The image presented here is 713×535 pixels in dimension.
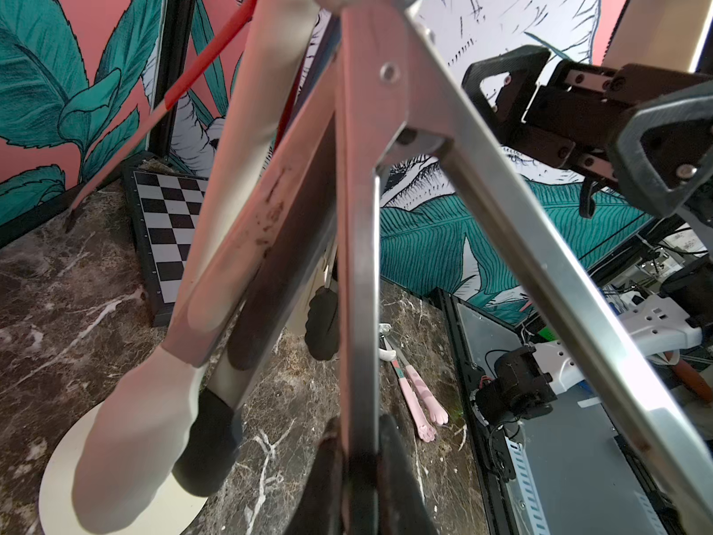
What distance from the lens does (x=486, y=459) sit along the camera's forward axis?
50.6 cm

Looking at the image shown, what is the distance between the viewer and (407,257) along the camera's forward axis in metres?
0.770

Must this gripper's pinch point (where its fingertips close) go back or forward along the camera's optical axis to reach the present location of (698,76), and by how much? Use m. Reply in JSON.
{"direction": "forward", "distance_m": 0.062}

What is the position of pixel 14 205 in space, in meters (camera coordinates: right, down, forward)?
(-0.455, -0.077, 0.392)

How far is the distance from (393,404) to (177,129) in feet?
2.185

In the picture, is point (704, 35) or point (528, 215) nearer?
point (528, 215)

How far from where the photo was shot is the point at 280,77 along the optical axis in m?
0.106

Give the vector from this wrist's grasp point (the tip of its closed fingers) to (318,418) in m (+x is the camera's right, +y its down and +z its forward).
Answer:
(-0.051, 0.144, 0.317)

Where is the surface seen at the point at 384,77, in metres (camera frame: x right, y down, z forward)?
(0.006, -0.038, 0.062)

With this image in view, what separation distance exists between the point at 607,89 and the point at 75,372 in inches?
20.35

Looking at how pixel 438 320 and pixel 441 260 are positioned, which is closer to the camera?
pixel 438 320

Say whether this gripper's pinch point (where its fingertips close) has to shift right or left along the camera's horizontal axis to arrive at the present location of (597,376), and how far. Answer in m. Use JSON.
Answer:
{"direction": "right", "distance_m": 0.052}

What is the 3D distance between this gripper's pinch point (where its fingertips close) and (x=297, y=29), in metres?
0.125

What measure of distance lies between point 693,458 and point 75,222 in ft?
1.929

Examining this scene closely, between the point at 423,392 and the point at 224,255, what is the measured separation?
0.437m

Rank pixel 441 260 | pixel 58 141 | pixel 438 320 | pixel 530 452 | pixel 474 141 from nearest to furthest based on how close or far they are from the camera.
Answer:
pixel 474 141
pixel 58 141
pixel 530 452
pixel 438 320
pixel 441 260

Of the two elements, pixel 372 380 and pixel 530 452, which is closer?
pixel 372 380

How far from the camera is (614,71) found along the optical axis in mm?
199

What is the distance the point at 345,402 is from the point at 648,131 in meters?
0.223

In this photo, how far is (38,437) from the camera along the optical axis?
0.269 m

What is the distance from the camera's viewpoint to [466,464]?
0.490m

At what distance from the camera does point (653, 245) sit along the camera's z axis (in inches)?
27.56

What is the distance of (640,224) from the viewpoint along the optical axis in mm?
693

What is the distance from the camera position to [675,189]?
0.534 ft

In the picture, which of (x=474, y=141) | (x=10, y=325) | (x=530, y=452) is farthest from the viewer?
(x=530, y=452)

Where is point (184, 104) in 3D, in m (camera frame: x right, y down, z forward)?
(-0.349, -0.310, 0.597)

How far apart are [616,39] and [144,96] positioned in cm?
67.5
